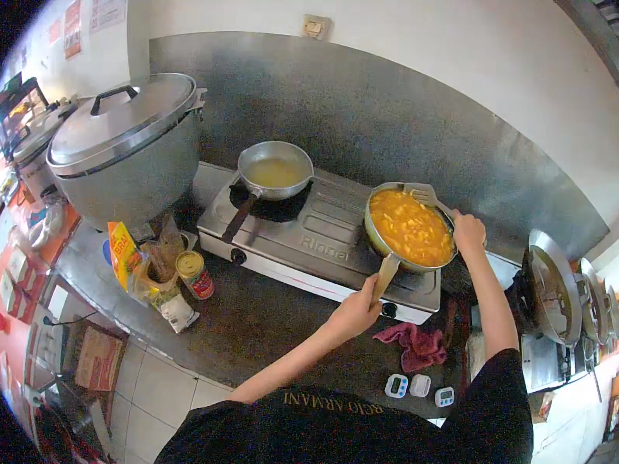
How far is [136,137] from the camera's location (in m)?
0.402

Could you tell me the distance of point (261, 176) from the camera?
26.33 inches

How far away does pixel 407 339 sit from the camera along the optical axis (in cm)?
58.5

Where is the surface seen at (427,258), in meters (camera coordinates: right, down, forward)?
(0.296, 0.066, 0.542)

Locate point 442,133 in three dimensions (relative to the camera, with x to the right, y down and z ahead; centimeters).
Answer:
(45.9, -34.7, 68.1)

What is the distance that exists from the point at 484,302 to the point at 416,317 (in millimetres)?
284

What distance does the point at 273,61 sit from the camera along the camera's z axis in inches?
25.60

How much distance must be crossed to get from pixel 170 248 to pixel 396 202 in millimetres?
618

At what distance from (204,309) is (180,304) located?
76 mm

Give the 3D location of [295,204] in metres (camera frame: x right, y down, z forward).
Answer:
(-0.040, -0.077, 0.654)

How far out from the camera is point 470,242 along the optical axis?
0.428 meters

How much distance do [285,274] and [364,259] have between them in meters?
0.212

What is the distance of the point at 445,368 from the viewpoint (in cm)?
54.2

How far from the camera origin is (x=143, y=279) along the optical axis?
1.633 feet

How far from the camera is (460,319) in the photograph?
2.002ft

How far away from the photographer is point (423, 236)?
1.918ft
